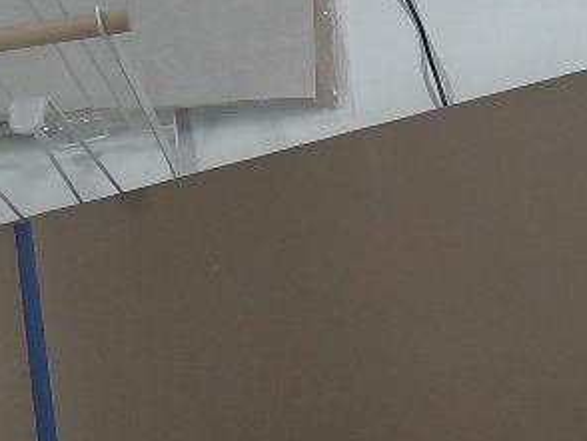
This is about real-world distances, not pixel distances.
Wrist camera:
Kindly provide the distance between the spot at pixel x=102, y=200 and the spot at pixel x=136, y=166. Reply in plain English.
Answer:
approx 12.9 centimetres
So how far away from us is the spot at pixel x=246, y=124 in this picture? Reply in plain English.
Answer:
I'd estimate 71.5 centimetres.
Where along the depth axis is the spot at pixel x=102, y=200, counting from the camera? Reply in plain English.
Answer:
Roughly 57.9 centimetres.
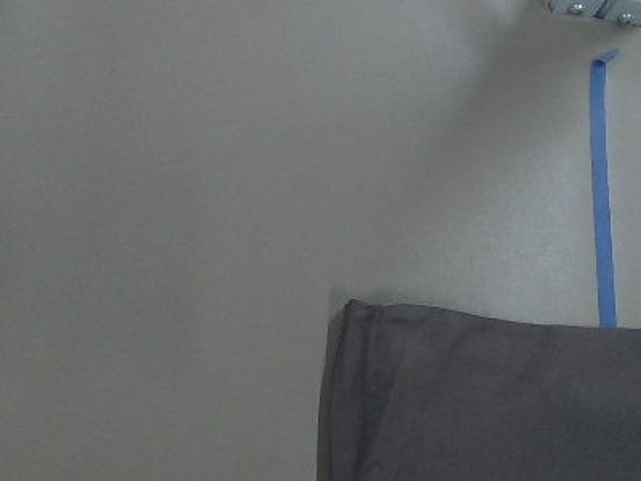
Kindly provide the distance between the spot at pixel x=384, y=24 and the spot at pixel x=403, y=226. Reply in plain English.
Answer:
approx 12.9 centimetres
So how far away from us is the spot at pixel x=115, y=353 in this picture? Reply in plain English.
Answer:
I'd estimate 35.6 centimetres.
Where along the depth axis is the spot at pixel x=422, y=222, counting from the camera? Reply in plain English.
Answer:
Roughly 40.3 centimetres.
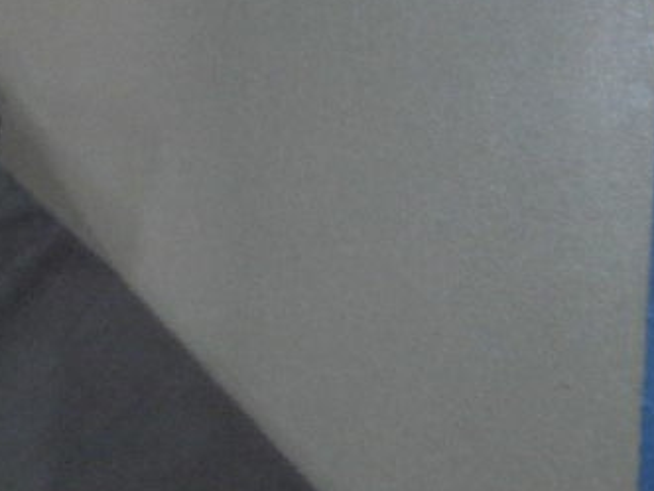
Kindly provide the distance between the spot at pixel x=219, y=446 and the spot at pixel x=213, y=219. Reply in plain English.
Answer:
approx 4.9 centimetres
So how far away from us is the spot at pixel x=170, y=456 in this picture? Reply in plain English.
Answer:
I'd estimate 18.8 centimetres.
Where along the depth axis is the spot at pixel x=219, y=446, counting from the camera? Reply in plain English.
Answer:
Roughly 18.7 centimetres.
